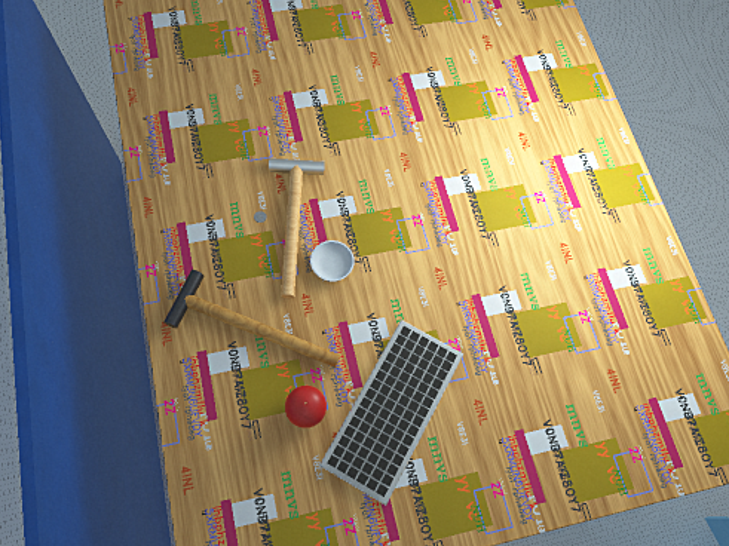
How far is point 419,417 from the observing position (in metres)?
1.068

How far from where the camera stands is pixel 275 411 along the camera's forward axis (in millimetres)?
1066

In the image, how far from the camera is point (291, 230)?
1167mm

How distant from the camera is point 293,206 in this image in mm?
1186

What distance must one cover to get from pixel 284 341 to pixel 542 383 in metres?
0.479

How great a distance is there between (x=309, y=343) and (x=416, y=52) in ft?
2.331

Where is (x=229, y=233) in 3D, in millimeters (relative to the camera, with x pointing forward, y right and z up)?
(1182, -263, 76)

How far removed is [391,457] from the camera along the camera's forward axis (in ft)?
3.410

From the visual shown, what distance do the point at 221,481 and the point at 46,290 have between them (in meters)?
0.476

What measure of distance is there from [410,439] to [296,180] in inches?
21.29

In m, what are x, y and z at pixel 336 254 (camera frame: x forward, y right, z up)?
(1.181, -0.055, 0.035)

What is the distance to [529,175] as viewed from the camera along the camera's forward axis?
4.223 ft

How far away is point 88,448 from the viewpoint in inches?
45.08

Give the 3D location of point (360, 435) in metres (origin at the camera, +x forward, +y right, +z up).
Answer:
(1.048, -0.008, -0.281)

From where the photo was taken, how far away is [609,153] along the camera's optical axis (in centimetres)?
132.4

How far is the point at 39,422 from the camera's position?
0.945m

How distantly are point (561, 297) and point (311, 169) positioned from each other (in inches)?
21.67

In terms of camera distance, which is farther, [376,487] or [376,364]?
[376,364]

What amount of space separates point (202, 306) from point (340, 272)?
26.5cm
